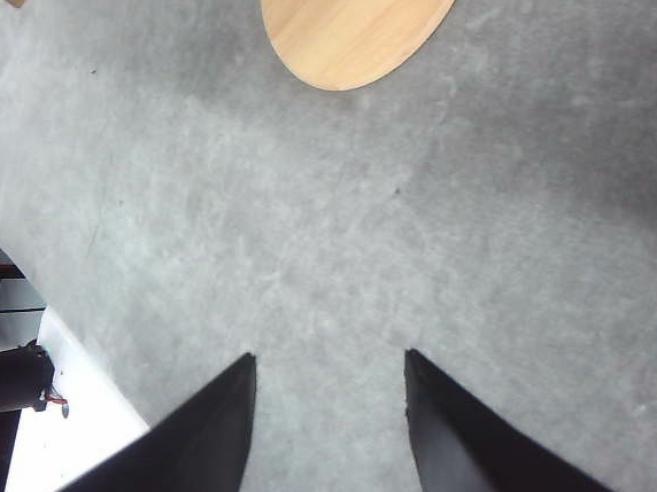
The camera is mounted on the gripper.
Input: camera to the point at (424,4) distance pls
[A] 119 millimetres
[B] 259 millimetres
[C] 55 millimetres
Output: [B] 259 millimetres
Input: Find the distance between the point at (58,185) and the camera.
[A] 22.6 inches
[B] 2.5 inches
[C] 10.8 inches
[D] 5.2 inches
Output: [A] 22.6 inches
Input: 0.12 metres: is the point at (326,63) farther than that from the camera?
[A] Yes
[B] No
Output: [A] Yes
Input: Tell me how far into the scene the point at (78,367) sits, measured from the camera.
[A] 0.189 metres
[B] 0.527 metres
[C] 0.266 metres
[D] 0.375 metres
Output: [B] 0.527 metres
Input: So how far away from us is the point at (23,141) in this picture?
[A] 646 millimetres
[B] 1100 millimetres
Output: [A] 646 millimetres
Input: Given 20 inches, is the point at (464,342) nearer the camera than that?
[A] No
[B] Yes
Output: [B] Yes
